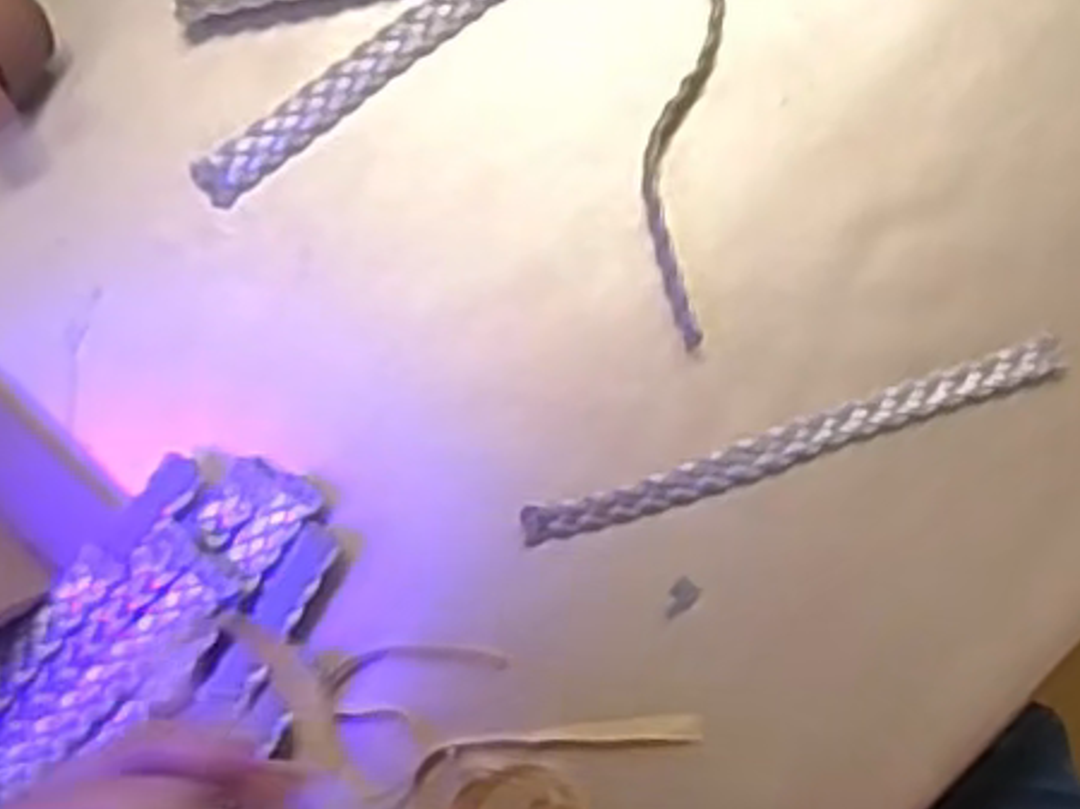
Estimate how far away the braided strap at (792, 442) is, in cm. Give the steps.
Edges: (522, 535), (1061, 357)
Actual size ≈ 17.5 cm
Size in the image = √((1061 - 522)² + (535 - 357)²) = 568 px
Focal length ≈ 1420 px
Distance = focal length · actual size / size in the image = 1420 · 17.5 / 568 = 43.8 cm
